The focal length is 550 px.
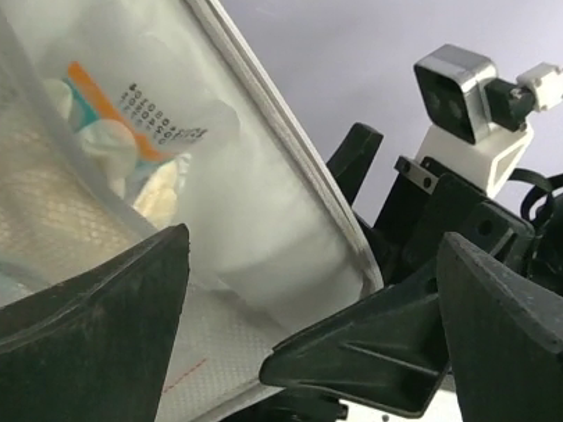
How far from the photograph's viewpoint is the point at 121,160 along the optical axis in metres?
0.210

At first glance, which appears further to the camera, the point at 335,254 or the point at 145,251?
the point at 335,254

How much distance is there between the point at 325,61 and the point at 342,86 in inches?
1.45

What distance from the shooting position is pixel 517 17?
53.1 centimetres

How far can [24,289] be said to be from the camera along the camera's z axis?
24.1cm

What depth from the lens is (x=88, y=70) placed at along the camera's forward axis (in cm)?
19.4

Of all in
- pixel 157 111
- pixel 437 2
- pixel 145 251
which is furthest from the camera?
pixel 437 2

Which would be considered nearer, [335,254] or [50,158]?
[50,158]

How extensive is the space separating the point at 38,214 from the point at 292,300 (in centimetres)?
11.3

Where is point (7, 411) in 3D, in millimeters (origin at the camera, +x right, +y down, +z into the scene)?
(-34, 25, 72)

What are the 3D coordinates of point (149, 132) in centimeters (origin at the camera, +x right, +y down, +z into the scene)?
(-4.9, -2.9, 20.5)

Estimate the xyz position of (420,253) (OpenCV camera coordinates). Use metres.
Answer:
(0.071, 0.021, 0.272)

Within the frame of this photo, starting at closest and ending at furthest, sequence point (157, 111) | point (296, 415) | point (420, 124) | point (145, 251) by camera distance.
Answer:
1. point (145, 251)
2. point (157, 111)
3. point (296, 415)
4. point (420, 124)

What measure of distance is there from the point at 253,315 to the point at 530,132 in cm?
16.2

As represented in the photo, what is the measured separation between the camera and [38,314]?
91mm

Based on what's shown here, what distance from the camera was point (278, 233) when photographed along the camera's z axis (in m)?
0.232

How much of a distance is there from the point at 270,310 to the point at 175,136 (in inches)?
3.82

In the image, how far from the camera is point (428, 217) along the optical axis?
0.889 feet

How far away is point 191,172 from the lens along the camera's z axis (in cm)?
21.6

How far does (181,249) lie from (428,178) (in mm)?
174

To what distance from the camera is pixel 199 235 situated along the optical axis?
23.0 cm

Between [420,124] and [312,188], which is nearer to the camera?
[312,188]

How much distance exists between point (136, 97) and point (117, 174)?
3.2 cm
